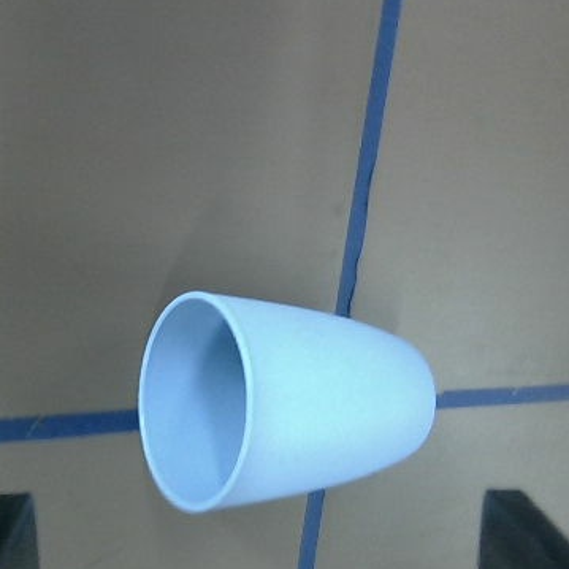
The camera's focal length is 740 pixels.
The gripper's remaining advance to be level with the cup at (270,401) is 8.3 cm.
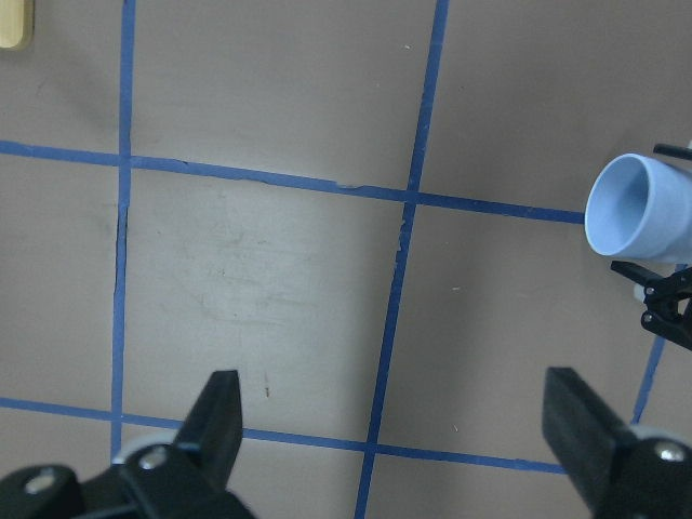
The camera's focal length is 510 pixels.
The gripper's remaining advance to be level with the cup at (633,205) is 25.2 cm.
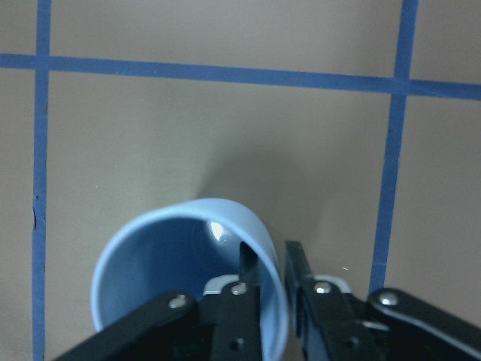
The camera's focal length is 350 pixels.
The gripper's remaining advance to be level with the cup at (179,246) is 5.6 cm.
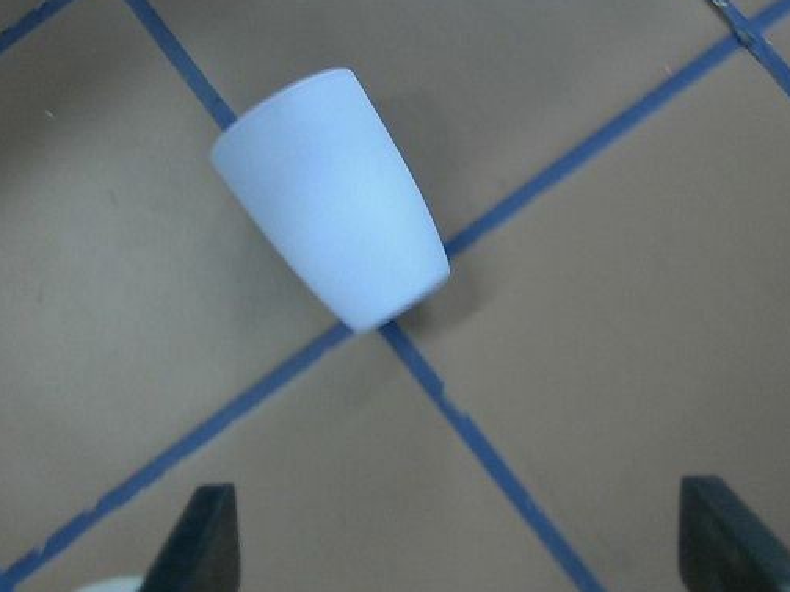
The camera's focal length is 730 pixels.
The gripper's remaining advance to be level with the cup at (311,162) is 15.2 cm.
